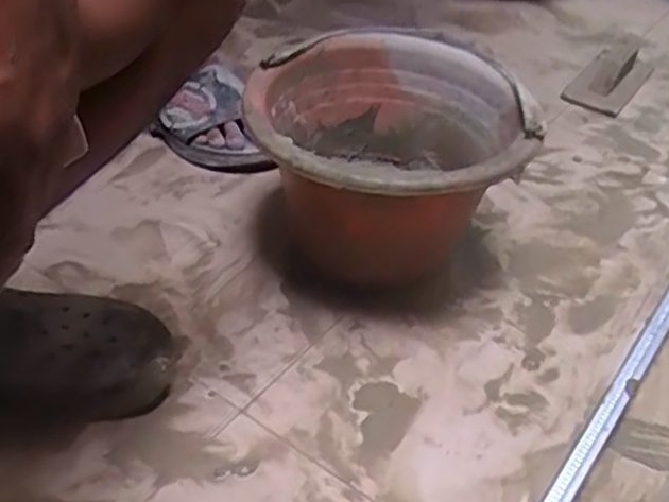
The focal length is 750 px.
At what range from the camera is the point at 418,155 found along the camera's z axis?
2.487 ft

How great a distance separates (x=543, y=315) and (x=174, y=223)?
0.368 m

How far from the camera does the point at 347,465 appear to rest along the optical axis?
0.554 metres

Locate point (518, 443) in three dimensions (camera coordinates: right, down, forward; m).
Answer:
(0.144, 0.150, 0.584)

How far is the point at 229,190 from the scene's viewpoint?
2.618 ft

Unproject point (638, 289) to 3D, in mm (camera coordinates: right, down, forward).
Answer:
(299, 38, 735)

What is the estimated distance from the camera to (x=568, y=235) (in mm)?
791

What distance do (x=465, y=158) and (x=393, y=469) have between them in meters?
0.305

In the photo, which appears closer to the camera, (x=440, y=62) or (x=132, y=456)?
(x=132, y=456)

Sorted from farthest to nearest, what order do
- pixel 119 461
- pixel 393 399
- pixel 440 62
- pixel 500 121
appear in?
1. pixel 440 62
2. pixel 500 121
3. pixel 393 399
4. pixel 119 461

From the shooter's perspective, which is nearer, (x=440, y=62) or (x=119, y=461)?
(x=119, y=461)

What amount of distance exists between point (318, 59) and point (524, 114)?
0.627 feet

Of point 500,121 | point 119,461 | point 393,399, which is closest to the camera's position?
point 119,461

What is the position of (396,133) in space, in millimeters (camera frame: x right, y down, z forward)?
(63, -120, 765)

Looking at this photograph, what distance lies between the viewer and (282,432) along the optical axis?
573 millimetres

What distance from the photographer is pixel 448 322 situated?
2.237 ft

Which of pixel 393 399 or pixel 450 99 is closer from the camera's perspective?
pixel 393 399

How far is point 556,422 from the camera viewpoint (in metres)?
0.598

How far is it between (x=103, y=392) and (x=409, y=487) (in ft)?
0.776

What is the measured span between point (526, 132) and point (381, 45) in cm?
19.3

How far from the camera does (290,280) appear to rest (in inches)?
29.04

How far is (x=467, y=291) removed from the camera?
2.300 ft

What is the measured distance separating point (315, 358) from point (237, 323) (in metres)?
0.081
